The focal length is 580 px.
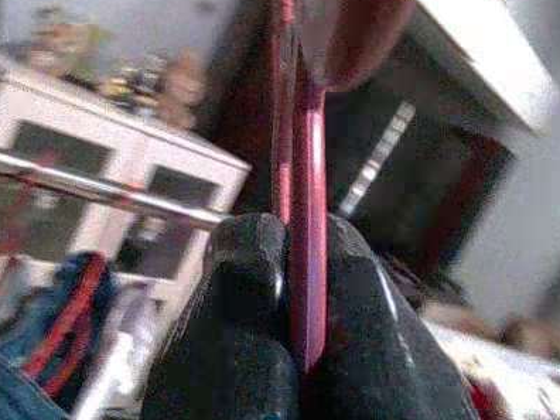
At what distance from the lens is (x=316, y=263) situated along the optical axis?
0.225 feet

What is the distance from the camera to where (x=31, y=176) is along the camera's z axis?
0.409 metres

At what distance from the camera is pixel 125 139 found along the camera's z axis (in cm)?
111.3

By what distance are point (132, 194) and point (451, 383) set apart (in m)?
0.410

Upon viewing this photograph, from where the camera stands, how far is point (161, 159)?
1.187m

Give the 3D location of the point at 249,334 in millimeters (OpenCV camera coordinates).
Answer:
(-3, 13, 63)

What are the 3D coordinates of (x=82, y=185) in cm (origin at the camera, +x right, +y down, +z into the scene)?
(-15.0, -1.8, 42.5)

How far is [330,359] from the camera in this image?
0.208 feet

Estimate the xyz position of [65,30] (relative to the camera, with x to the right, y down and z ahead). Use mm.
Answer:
(-437, -366, 1122)

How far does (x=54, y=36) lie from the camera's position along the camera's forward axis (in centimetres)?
110.6

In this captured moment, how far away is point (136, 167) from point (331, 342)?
113.7 centimetres

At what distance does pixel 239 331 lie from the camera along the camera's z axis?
63 millimetres

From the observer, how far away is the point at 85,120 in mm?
1042

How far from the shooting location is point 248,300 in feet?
0.217
